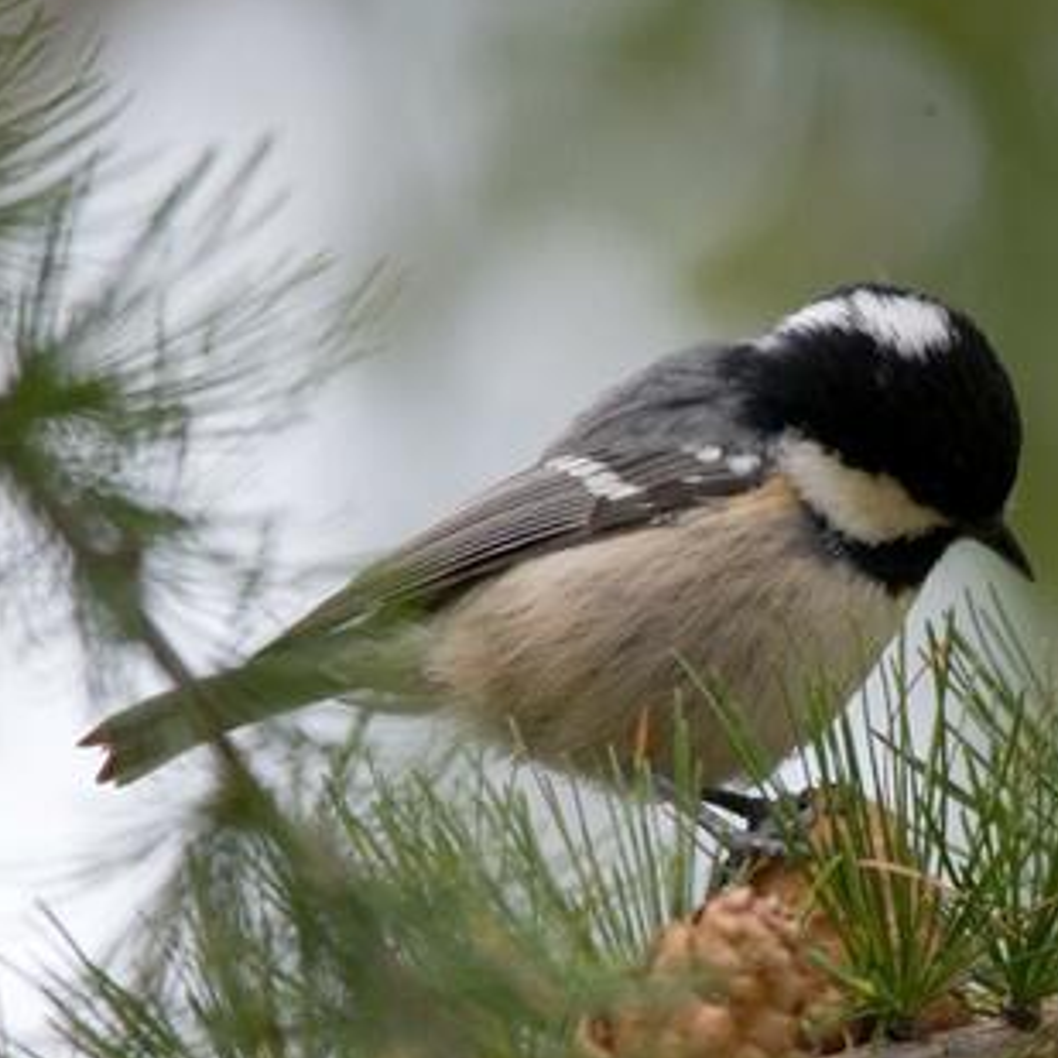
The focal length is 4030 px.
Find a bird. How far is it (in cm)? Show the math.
Location: (665, 559)
Endpoints: (97, 778), (1015, 409)
Apparent size = √((1015 − 97)² + (778 − 409)²) = 989 px
True size ≈ 10.8 cm
Distance from the camera = focal length × true size ÷ apparent size = 4030 × 10.8 ÷ 989 = 44.0 cm
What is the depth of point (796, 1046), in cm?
32.8
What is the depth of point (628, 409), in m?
0.469
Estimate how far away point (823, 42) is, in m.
0.579
